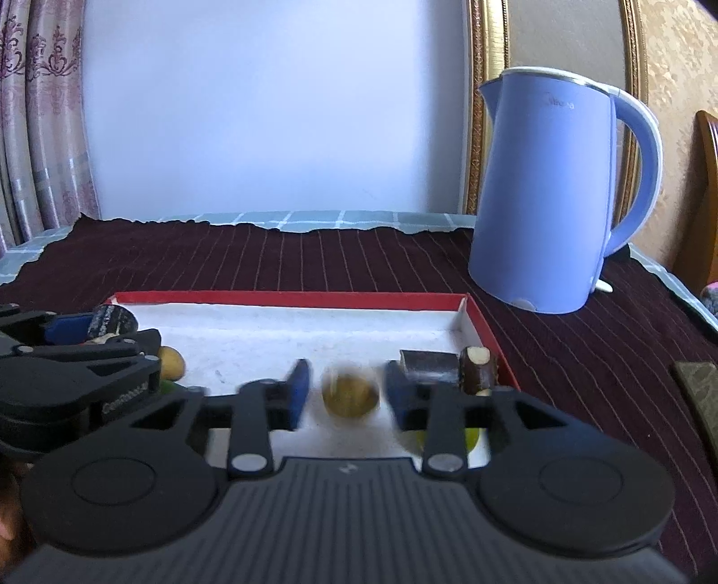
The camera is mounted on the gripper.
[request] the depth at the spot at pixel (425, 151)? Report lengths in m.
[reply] 0.690m from the camera.
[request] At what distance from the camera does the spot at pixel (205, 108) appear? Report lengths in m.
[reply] 0.735m from the camera.
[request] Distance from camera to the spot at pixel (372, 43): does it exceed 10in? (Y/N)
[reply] Y
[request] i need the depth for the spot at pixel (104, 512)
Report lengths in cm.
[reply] I'd say 3.4cm.
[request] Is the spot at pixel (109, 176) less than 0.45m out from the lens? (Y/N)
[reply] N
